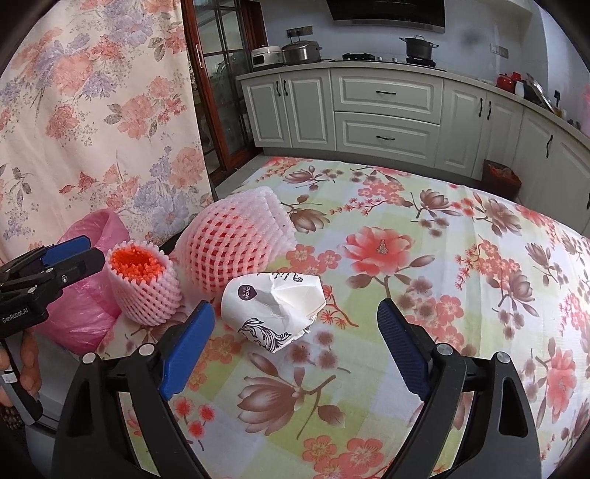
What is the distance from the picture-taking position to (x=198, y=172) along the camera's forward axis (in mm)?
613

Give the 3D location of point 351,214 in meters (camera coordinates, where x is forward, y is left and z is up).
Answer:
(0.287, -0.071, 0.038)

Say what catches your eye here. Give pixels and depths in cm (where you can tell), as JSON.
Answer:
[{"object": "crumpled white paper cup", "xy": [274, 307], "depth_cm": 15.7}, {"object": "small red bin", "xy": [503, 177]}, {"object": "pink-lined trash bin", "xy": [92, 306]}, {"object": "floral tablecloth", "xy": [443, 276], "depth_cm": 19.8}, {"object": "larger pink foam net", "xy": [235, 239]}]

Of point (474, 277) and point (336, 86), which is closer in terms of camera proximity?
point (474, 277)

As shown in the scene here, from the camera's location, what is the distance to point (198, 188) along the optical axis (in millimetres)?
634

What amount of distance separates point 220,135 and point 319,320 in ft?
6.33

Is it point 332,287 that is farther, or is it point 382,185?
point 382,185

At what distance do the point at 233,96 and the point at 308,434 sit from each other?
7.576 feet

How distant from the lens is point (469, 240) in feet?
0.73

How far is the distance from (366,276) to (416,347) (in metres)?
0.15

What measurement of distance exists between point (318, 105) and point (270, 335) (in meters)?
1.64

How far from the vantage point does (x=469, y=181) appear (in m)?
1.21

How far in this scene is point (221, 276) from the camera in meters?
0.18

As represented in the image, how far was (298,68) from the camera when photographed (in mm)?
1232

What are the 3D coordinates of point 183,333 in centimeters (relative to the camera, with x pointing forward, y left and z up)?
(8.2, 4.7, -3.8)

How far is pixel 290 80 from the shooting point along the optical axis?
133.3 centimetres

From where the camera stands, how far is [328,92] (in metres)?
1.29

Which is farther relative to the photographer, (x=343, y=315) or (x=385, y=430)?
(x=343, y=315)
